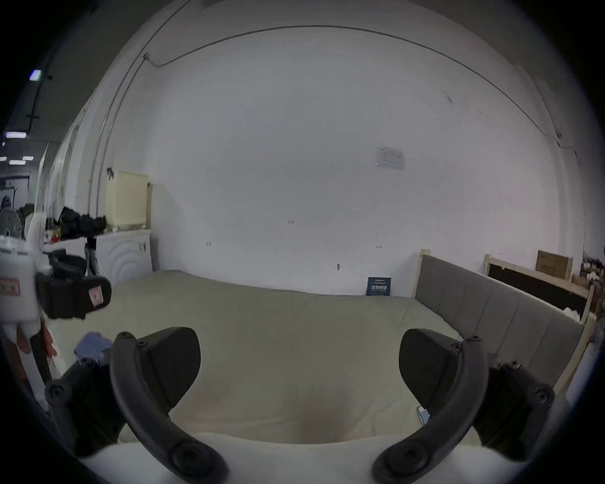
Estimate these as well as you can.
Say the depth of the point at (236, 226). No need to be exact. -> 122 centimeters
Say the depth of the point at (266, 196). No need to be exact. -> 118 centimeters
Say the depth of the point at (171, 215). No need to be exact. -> 126 centimeters
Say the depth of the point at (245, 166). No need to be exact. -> 116 centimeters
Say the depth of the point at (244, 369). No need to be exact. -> 45 centimeters
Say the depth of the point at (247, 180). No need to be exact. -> 117 centimeters
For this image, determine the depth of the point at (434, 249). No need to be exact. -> 112 centimeters
